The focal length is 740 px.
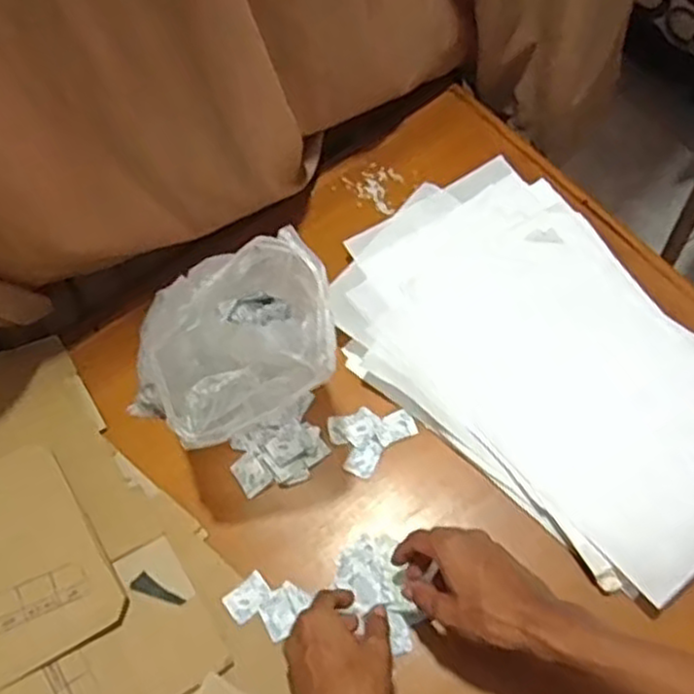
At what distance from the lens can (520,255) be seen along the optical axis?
0.794 meters

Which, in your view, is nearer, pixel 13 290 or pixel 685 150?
pixel 13 290

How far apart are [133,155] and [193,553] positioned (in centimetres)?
36.3

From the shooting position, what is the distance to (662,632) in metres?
0.663

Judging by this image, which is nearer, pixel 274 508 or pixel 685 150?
pixel 274 508

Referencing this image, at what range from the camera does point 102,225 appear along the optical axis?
0.677m

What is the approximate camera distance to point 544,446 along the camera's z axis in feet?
2.293

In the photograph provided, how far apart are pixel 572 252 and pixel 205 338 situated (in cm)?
39.9

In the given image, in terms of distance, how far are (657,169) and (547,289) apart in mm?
1071

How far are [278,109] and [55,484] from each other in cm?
40.4

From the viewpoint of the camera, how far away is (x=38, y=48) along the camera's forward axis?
1.653 ft

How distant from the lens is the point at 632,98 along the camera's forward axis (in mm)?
1675

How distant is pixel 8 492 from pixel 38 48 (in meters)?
0.391

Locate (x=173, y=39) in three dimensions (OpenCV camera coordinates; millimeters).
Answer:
(-125, -222, 534)

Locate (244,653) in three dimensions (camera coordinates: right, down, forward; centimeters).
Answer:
(-9.0, 26.9, 65.1)

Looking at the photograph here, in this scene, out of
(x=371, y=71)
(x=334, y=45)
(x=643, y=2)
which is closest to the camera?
(x=334, y=45)

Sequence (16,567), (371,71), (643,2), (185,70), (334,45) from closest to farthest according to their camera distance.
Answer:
(185,70), (16,567), (334,45), (371,71), (643,2)

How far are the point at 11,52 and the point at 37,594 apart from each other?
16.99 inches

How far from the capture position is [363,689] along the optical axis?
1.573 feet

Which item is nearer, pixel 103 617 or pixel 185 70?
pixel 185 70

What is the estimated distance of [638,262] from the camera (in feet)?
2.596

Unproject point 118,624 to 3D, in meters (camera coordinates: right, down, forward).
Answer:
(-0.198, 0.240, 0.640)

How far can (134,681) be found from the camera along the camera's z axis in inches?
24.52
